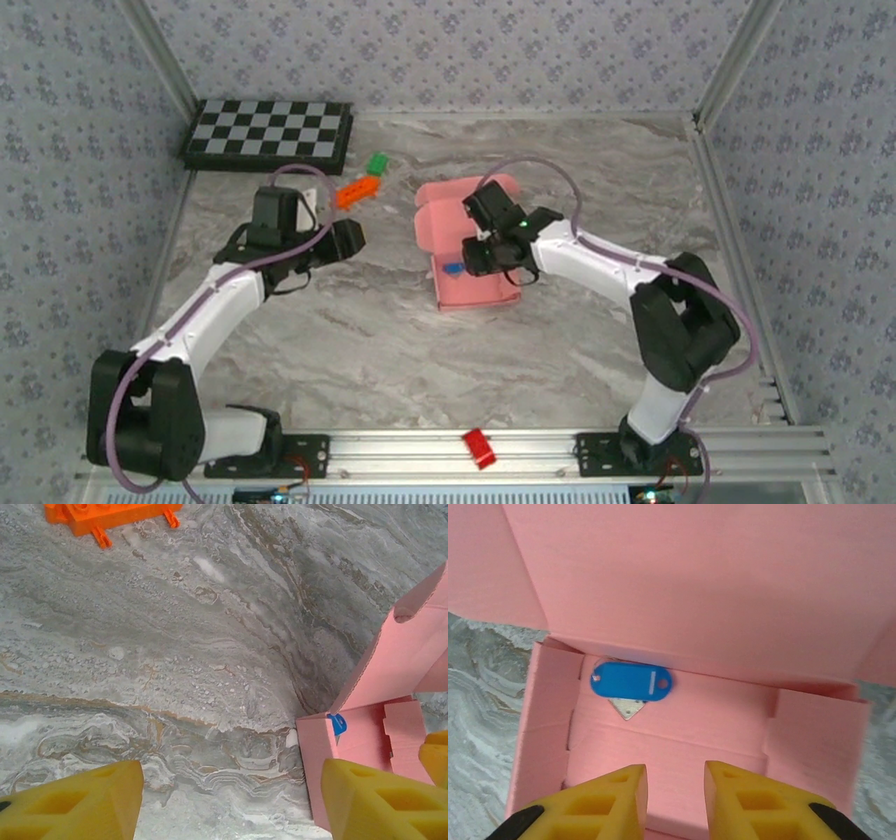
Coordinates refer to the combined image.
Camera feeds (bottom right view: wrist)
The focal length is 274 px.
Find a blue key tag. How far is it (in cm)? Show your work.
Position in the image: (631, 681)
Edge pixels: (591, 677), (671, 685)
Size in pixels = √((671 − 591)² + (685 − 677)²) = 80 px
Actual size ≈ 4.8 cm
Depth = focal length × actual size / size in pixels = 274 × 4.8 / 80 = 16.4 cm
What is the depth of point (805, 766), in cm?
12.8
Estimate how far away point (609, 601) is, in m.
0.112
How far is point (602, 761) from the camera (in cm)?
17.3
